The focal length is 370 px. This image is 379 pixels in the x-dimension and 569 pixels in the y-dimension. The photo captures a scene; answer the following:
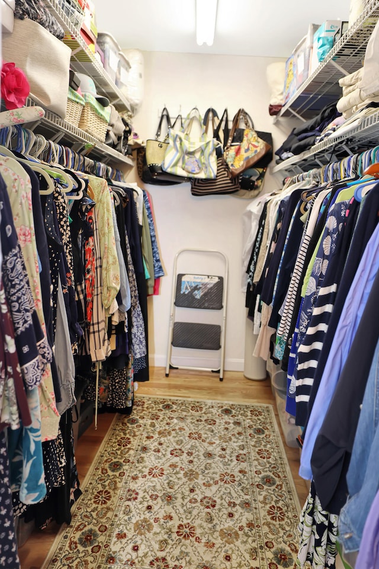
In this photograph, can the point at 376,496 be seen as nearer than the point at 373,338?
Yes

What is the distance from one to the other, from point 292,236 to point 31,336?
1147mm

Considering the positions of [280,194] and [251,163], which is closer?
[280,194]

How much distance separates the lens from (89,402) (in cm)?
229

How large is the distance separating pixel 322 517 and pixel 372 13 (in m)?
1.70

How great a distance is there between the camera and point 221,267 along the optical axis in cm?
325

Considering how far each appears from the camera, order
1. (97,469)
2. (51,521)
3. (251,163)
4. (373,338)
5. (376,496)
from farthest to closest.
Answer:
(251,163), (97,469), (51,521), (373,338), (376,496)

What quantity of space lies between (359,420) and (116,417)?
6.46ft

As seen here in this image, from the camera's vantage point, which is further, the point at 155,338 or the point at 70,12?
the point at 155,338

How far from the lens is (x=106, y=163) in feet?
9.08

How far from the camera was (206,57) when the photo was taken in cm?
297

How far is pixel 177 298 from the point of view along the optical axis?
10.5 ft

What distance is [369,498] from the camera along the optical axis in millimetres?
741

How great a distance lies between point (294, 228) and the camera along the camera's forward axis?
1603 mm

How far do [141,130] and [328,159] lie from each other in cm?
162

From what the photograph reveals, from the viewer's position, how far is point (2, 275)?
2.79 ft

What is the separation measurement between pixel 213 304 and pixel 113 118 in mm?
1652

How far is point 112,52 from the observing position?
91.7 inches

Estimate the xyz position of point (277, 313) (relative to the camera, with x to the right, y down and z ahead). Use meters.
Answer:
(0.39, 0.13, 1.63)

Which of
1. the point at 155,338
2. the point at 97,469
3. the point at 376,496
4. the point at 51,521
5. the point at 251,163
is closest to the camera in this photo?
the point at 376,496

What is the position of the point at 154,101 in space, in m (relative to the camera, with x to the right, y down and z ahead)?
(-0.28, -1.50, 3.01)

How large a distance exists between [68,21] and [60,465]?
1807 mm

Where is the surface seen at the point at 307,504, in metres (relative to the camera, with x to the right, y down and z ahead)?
(0.35, 0.66, 1.10)
